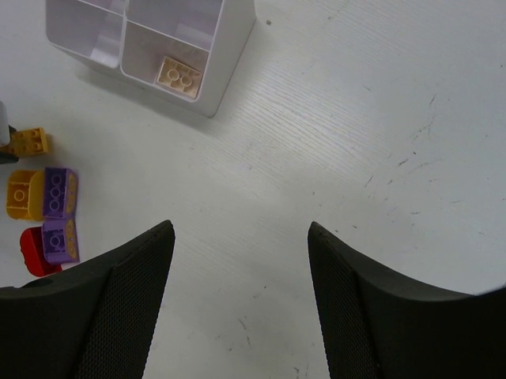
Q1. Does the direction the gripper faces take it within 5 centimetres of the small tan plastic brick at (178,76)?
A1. Nope

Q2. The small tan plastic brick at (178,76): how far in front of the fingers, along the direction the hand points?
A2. Around 257 millimetres

